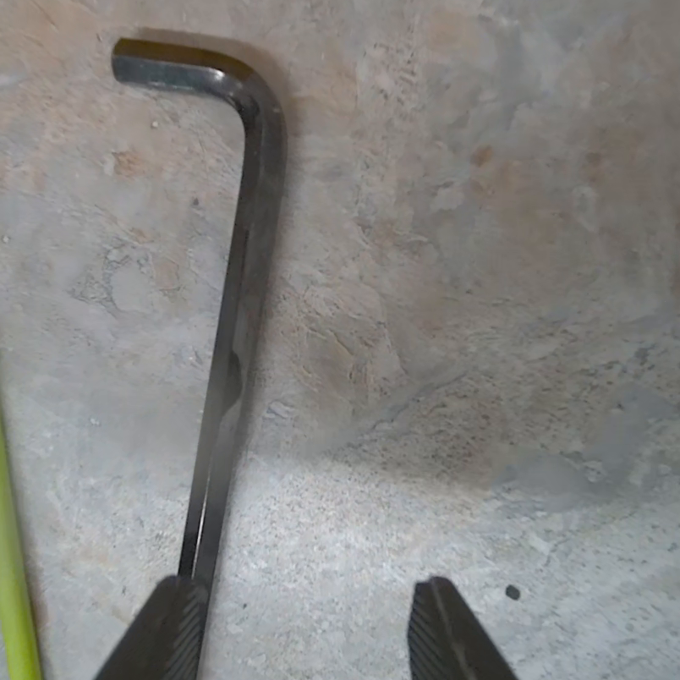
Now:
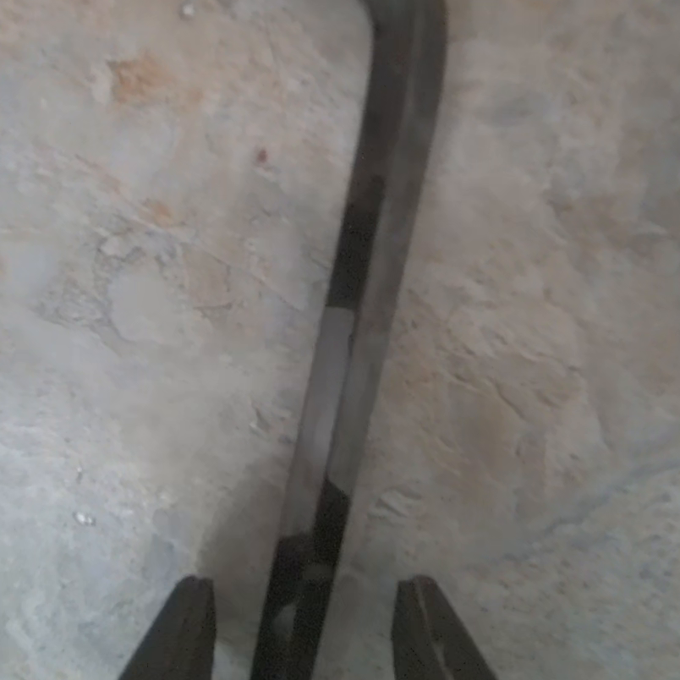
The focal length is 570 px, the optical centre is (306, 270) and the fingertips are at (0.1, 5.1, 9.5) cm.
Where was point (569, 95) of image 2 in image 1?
[365, 163]
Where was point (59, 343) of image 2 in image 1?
[82, 313]
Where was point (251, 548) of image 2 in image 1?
[190, 439]
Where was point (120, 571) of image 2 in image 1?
[115, 455]
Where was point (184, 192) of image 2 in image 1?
[153, 223]
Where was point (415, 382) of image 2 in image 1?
[287, 333]
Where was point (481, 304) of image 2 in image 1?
[323, 285]
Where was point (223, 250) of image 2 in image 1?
[175, 256]
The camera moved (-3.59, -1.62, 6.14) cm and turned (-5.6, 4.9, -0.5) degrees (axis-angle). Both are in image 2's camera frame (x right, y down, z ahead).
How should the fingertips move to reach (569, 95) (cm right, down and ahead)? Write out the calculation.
Match in image 1: (365, 163)
Lens distortion: small
Corrected for the turn = (365, 163) rotated by (5.6, -4.9, 0.5) degrees = (318, 105)
Disparity in x = 318 - 569 = -251 px
Pixels from centre = 318 - 306 = 12 px
Depth = (focal length × move right - pixels from centre × move ahead) / disparity = (570 × (-3.59) - 12 × 6.14) / (-251) = (-2046.3 - 73.68) / (-251) = -2119.98 / (-251) = 8.4 cm
Right of the camera ≈ 3.9 cm
Down from the camera ≈ -2.4 cm
From the fingertips = (right, down, depth) - fingertips = (3.9, -2.4, 8.4) - (0.1, 5.1, 9.5) = (3.8, -7.5, -1.1) cm
Between the fingers? no
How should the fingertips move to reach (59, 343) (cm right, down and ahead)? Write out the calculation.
Match in image 1: (82, 313)
Lens distortion: small
Corrected for the turn = (82, 313) rotated by (5.6, -4.9, 0.5) degrees = (24, 256)
Disparity in y = 256 - 343 = -87 px
Pixels from centre = 256 - 270 = -14 px
Depth = (focal length × move down - pixels from centre × move ahead) / disparity = (570 × (-1.62) - (-14) × 6.14) / (-87) = (-923.4 - (-85.96)) / (-87) = -837.44 / (-87) = 9.6 cm
Right of the camera = (x - centre x) × depth / focal length = (59 - 306) × 9.6 / 570 = -4.2 cm
Down from the camera = (y - centre y) × depth / focal length = (343 - 270) × 9.6 / 570 = 1.2 cm
From the fingertips = (right, down, depth) - fingertips = (-4.2, 1.2, 9.6) - (0.1, 5.1, 9.5) = (-4.3, -3.9, 0.1) cm
Between the fingers? no
